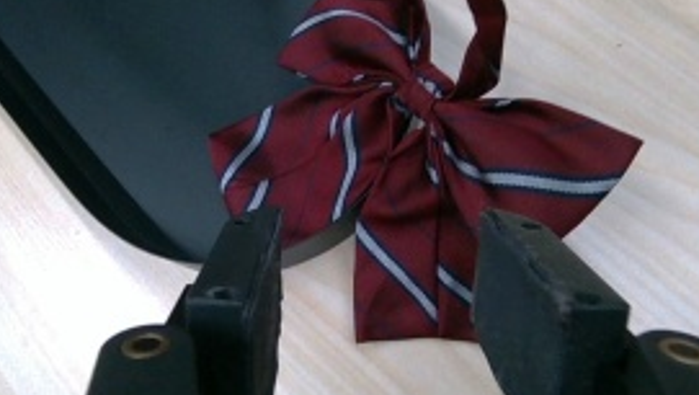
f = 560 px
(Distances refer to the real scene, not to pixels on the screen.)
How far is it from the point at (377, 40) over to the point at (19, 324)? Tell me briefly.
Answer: Roughly 191 millimeters in a straight line.
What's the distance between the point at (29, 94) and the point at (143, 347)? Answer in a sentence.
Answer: That's roughly 244 millimeters.
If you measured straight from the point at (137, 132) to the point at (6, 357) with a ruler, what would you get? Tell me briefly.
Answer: About 112 millimeters apart.
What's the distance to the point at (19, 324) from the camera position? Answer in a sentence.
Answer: Its depth is about 233 millimeters.
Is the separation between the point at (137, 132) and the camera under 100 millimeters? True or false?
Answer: False
